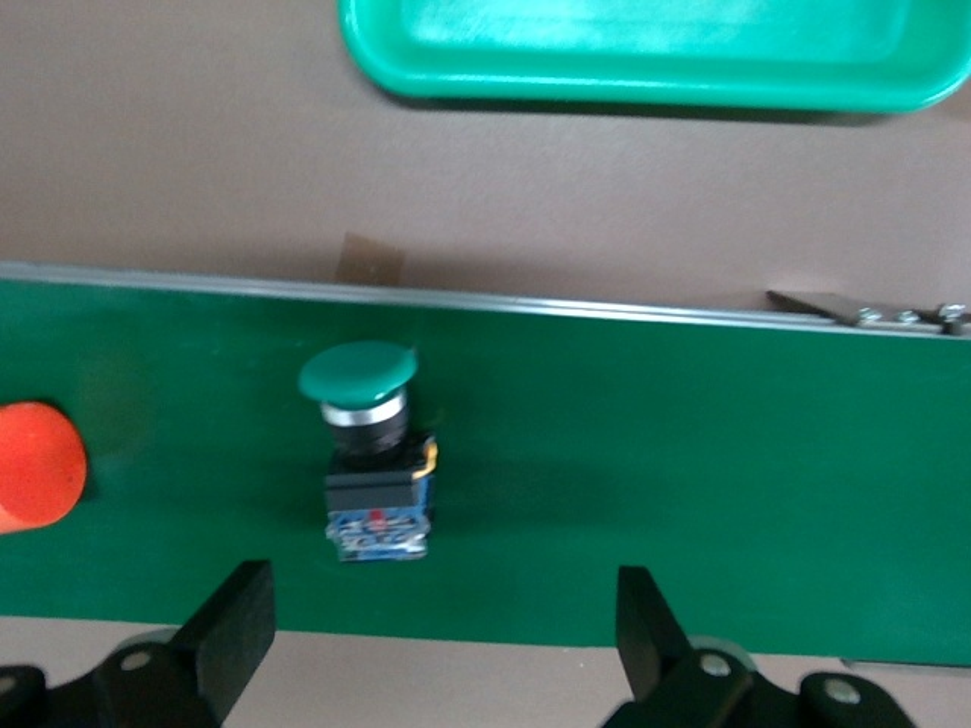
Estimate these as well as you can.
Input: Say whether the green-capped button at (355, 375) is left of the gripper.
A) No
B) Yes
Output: B
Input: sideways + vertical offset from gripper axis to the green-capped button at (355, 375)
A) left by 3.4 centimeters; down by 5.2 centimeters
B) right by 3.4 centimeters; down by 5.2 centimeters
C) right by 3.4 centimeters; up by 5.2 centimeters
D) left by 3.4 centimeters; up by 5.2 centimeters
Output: D
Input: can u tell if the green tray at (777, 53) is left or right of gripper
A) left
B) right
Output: B
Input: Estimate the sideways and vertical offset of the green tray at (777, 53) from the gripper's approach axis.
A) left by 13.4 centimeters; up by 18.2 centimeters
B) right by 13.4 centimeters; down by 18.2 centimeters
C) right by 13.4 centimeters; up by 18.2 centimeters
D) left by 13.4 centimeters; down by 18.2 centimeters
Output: C
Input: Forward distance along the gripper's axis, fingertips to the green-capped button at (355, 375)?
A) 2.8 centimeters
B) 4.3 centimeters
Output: B
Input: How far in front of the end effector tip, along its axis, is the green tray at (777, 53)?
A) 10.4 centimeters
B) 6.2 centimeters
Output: A
